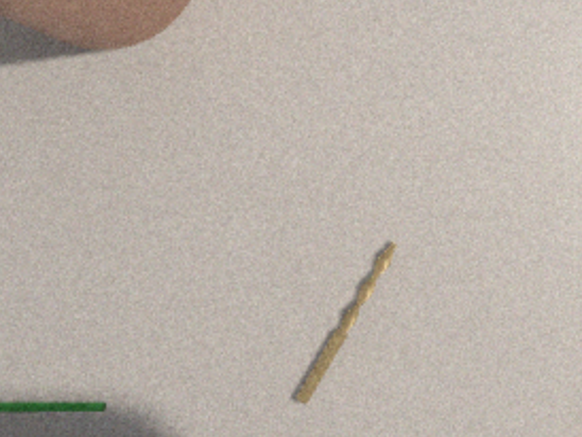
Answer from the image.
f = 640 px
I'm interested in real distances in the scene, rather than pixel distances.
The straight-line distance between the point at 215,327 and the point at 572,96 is 14.2 centimeters.
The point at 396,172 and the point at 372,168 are 0.8 centimeters apart.
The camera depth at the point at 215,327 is 22.0 centimeters.
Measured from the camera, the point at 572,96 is 20.1 centimeters away.
